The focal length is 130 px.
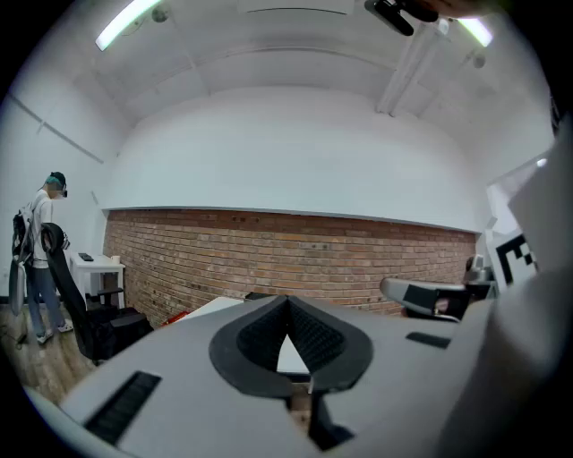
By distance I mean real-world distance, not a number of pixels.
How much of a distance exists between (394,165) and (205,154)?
176.5 centimetres

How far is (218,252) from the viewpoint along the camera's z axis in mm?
1017

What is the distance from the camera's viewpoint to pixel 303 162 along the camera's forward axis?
1.004 metres

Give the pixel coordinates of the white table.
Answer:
[291,359]

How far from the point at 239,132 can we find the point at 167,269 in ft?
4.760

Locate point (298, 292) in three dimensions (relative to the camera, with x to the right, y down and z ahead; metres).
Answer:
(0.089, 0.470, 0.954)

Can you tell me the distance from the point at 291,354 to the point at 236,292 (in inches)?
25.78

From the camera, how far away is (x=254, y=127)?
1092mm

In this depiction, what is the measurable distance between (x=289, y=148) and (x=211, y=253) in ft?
3.540

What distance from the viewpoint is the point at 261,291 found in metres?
0.957

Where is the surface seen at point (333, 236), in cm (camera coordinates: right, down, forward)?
(36.8, 5.8, 103.0)

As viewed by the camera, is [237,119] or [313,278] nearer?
[313,278]

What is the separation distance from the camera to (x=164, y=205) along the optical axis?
0.967 meters

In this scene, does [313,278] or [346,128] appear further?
[346,128]

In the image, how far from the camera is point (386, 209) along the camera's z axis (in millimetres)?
924

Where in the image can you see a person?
[40,255]

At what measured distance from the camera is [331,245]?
1.017m

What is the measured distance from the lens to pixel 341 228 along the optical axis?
1042 millimetres
